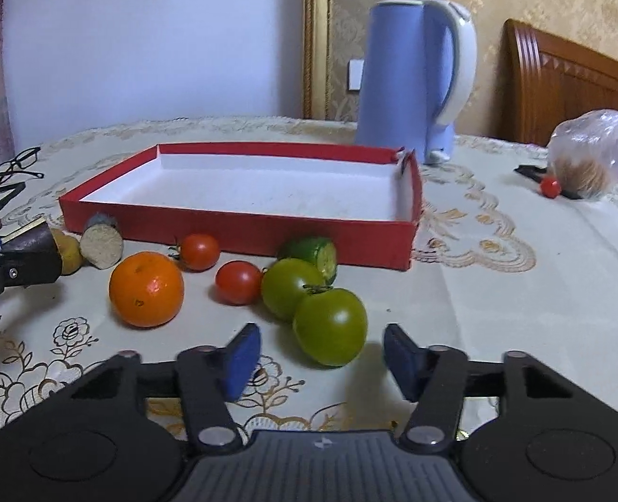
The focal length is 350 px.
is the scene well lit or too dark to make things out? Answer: well lit
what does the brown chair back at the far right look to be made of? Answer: wood
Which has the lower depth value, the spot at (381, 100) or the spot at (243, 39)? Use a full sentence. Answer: Between the spot at (381, 100) and the spot at (243, 39), the one that comes first in depth is the spot at (381, 100).
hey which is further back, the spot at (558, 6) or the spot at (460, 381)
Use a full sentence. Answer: From the camera's viewpoint, the farther of the spot at (558, 6) and the spot at (460, 381) is the spot at (558, 6).
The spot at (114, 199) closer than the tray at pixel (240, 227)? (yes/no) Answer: No
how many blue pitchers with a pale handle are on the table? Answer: just one
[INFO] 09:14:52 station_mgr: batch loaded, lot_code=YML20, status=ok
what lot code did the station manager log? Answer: YML20
